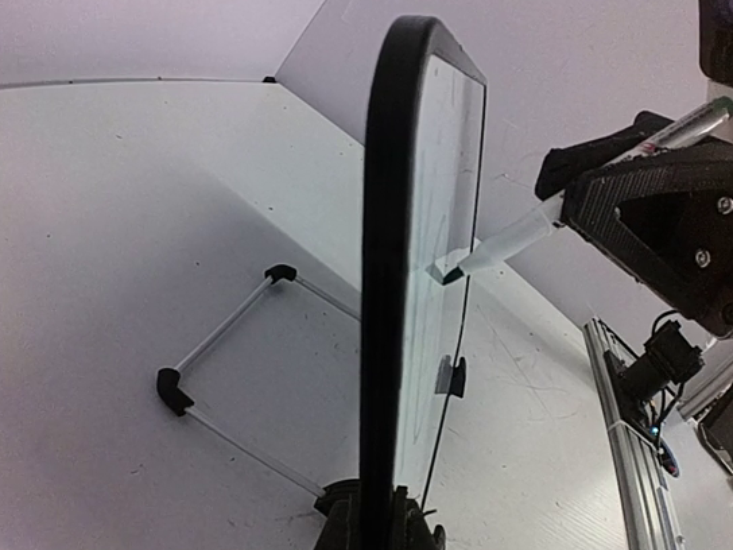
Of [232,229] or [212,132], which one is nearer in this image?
[232,229]

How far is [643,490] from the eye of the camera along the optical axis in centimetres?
41.4

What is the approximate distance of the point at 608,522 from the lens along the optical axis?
346mm

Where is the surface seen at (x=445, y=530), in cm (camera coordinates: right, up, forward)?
(4.7, -15.5, 24.6)

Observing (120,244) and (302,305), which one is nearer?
(120,244)

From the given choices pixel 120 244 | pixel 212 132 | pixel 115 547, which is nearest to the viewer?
pixel 115 547

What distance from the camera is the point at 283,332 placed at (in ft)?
0.998

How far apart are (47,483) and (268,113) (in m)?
0.571

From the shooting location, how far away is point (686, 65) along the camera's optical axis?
0.580 metres

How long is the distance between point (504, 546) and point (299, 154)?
1.602ft

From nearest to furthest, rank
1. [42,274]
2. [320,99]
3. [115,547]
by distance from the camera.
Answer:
[115,547] < [42,274] < [320,99]

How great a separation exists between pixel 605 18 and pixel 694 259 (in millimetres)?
685

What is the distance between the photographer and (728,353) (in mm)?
731

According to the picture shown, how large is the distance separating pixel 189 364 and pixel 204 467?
2.41 inches

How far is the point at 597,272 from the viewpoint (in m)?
0.743

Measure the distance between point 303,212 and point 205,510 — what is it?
321mm

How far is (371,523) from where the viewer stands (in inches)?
3.00

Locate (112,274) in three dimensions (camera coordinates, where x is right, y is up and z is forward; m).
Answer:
(-0.152, 0.001, 0.246)

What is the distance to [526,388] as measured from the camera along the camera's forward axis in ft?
1.491

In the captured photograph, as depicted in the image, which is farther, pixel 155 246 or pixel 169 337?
pixel 155 246

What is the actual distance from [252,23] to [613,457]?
2.537 ft

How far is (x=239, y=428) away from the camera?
22.5cm

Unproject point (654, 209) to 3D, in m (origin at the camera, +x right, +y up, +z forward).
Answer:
(0.101, 0.023, 0.139)
